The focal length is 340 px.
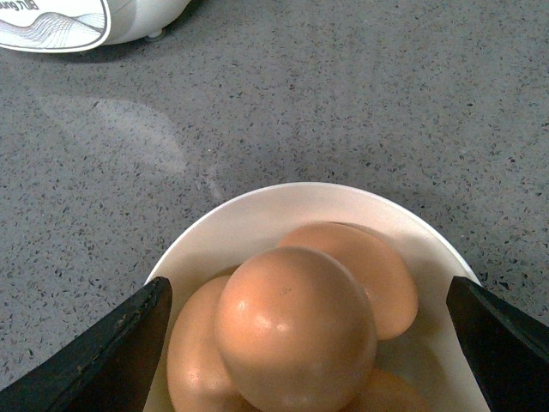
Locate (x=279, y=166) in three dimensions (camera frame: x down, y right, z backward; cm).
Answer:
(-2.5, 0.2, -19.0)

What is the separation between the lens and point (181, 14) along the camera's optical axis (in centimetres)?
28.8

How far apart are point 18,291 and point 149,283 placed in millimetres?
133

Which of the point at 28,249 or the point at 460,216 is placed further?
the point at 28,249

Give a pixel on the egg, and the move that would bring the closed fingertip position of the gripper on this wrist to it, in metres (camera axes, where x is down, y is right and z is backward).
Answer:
(296,330), offset (0.003, -0.003, 0.027)

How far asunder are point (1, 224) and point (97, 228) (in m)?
0.067

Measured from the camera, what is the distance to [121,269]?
0.571ft

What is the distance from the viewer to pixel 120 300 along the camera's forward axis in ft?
0.543

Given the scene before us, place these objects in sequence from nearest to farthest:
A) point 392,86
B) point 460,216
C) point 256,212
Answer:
point 256,212, point 460,216, point 392,86

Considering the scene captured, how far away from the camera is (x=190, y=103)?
22.9 cm

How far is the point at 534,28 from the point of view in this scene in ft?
0.694

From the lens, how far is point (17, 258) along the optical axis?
0.619ft

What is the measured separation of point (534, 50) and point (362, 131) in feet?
0.389

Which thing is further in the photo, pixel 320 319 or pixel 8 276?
pixel 8 276

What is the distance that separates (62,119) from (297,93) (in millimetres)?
170

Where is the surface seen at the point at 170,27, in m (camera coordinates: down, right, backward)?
(-0.150, -0.087, -0.280)

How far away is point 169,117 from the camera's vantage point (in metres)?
0.226

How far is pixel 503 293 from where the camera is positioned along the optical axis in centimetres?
13.9
